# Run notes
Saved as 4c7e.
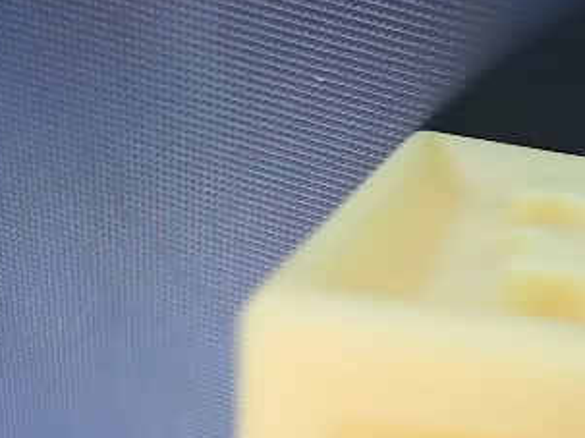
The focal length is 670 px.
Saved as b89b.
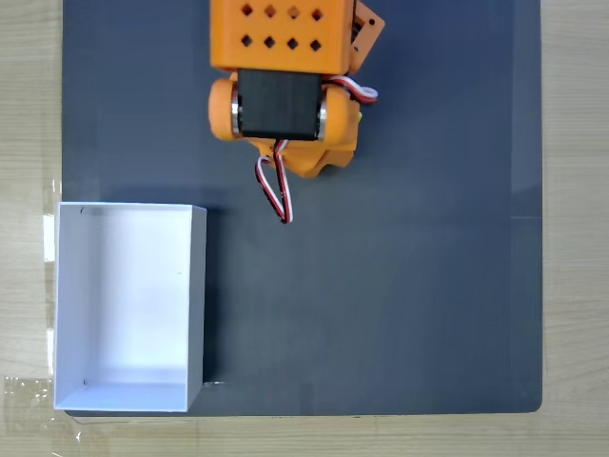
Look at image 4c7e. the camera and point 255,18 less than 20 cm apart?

yes

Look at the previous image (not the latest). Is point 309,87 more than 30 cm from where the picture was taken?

no

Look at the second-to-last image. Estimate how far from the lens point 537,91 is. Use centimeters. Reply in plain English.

The camera is 12.3 cm from point 537,91.

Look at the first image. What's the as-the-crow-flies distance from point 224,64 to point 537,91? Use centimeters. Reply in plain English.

6.1 cm or so.

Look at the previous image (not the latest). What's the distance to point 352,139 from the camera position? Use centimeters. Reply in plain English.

About 13.7 cm.

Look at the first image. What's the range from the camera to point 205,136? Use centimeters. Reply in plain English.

Roughly 14.7 cm.

